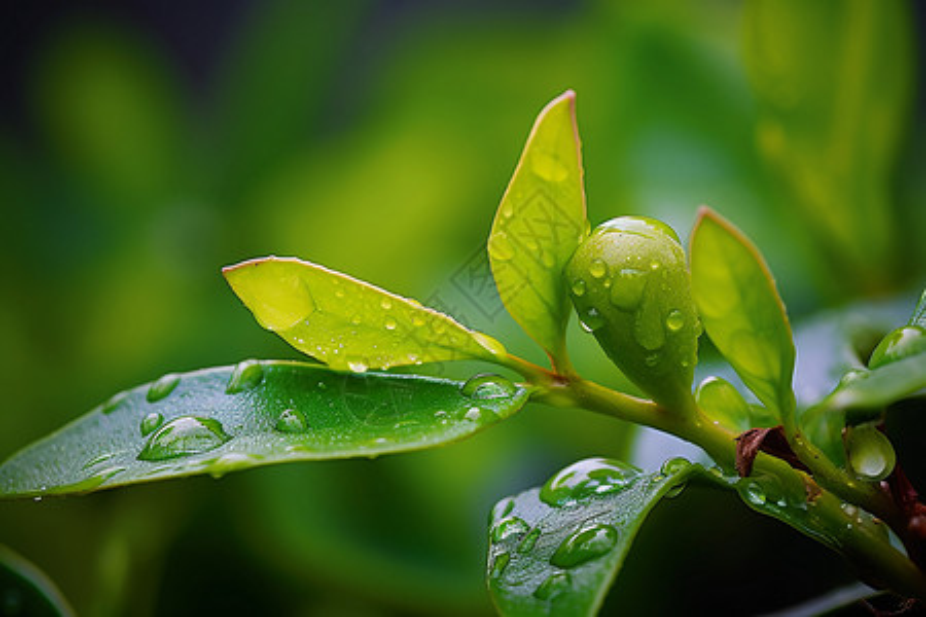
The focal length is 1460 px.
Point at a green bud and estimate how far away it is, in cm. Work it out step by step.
Position in the image: (638, 303)
Edges: (608, 223), (678, 406)
Span in pixels = √((678 − 608)² + (406 − 223)²) = 196 px
True span ≈ 1.3 cm
Depth = focal length × true span / span in pixels = 1460 × 1.3 / 196 = 9.7 cm
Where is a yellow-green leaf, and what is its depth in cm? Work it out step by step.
Position in the image: (350, 317)
Edges: (225, 276), (501, 358)
Span in pixels = √((501 − 225)² + (358 − 276)²) = 288 px
True span ≈ 2.0 cm
Depth = focal length × true span / span in pixels = 1460 × 2.0 / 288 = 10.1 cm
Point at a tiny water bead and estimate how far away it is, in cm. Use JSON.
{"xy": [587, 480], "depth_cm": 10.5}
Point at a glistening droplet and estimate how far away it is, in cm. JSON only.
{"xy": [184, 439], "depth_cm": 9.9}
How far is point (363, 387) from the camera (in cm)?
10.4
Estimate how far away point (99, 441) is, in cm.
10.5
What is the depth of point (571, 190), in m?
0.100
